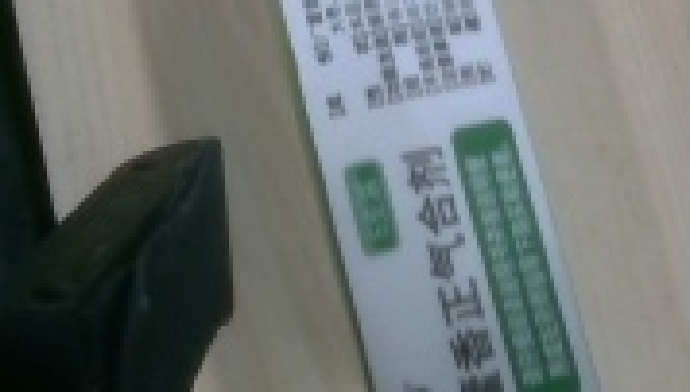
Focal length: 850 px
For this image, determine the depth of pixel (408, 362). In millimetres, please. 100 millimetres.
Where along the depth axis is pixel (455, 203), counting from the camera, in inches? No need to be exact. 4 inches.
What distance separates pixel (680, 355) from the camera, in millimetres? 197 millimetres.
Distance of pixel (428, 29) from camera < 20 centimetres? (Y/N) Y.
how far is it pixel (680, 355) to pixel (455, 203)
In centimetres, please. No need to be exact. 12 centimetres.
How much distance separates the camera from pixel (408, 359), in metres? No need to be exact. 0.10 metres.
